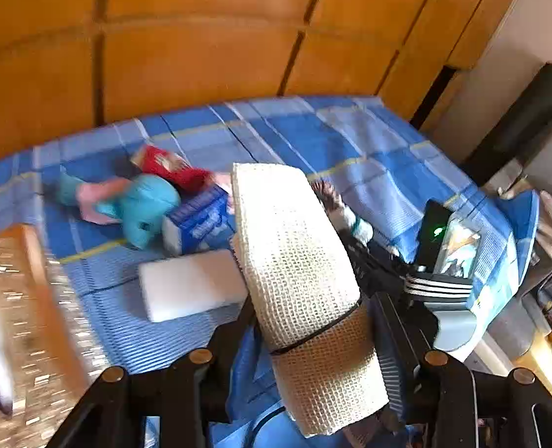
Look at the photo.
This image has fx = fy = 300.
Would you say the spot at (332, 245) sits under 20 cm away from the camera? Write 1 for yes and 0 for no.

1

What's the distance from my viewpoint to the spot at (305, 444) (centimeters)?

I'd say 20.5 cm.

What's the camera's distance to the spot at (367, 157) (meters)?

Close to 0.522 m.

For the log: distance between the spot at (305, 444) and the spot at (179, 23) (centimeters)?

Just about 53.9 cm.

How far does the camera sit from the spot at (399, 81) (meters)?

About 0.844 m from the camera.

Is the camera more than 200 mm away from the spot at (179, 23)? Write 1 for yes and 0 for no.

1

